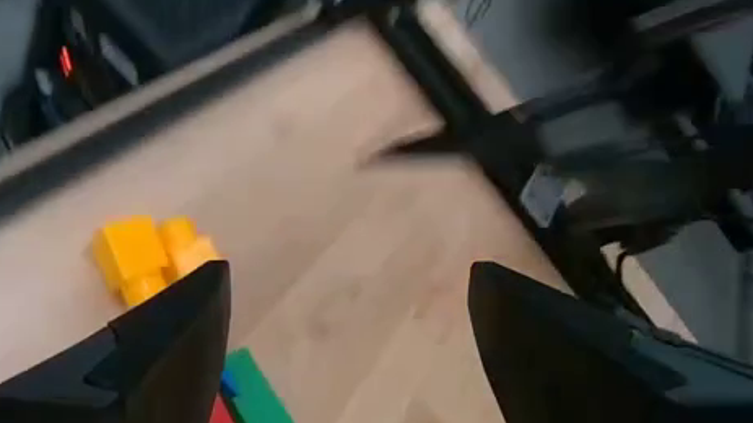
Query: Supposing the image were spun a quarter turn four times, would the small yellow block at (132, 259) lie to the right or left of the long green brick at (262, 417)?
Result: left
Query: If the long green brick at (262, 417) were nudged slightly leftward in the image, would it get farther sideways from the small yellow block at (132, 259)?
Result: no
